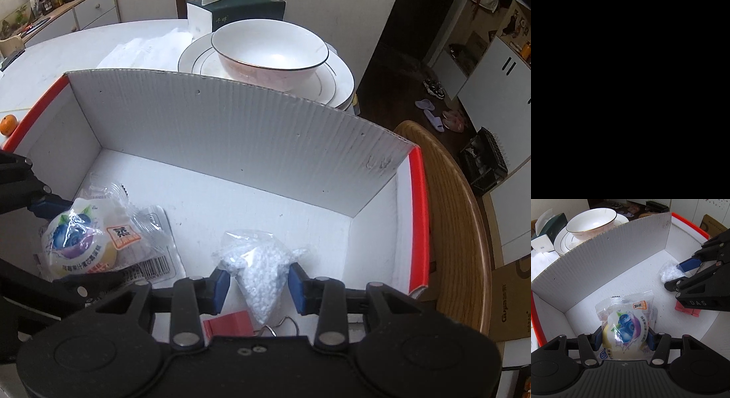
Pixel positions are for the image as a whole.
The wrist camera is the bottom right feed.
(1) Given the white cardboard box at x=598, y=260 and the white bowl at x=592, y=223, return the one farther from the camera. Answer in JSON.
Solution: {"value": "white bowl"}
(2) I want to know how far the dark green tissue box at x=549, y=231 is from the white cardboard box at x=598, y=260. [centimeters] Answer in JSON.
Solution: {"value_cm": 24.3}
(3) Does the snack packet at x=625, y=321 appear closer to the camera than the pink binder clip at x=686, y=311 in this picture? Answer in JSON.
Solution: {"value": true}
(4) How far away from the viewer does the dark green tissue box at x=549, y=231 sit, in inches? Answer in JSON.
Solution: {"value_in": 9.0}
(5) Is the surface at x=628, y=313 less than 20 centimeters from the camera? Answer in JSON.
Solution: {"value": true}
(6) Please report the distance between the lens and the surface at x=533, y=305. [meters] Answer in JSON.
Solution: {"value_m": 0.099}
